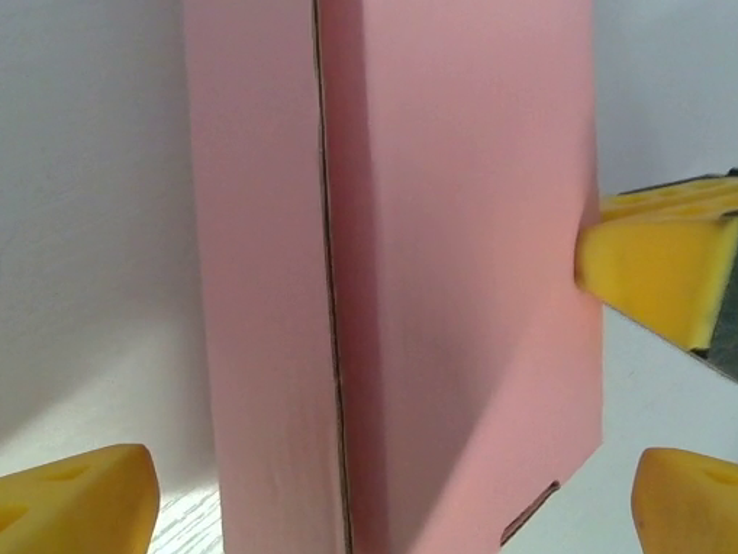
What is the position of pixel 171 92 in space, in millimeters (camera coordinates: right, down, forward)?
(-44, -41, 127)

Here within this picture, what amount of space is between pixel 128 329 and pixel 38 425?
0.024 metres

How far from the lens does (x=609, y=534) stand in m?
0.262

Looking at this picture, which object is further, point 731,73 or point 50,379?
point 731,73

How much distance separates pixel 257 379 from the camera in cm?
10.9

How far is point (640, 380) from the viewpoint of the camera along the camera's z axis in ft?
0.913

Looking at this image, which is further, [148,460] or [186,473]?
[186,473]

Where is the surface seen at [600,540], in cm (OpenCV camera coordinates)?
(10.6, 12.0, 25.6)

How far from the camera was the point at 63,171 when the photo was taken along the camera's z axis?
0.114 meters

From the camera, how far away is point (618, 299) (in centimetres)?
14.9

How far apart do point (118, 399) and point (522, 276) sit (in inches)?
3.67

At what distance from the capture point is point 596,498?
254 millimetres

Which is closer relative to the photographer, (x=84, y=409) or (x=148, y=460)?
(x=148, y=460)

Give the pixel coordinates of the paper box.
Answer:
(415, 250)

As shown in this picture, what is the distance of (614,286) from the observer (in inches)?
5.88

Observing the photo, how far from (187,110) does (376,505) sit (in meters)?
0.093

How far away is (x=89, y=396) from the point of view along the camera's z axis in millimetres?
119

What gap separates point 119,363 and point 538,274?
0.319 ft
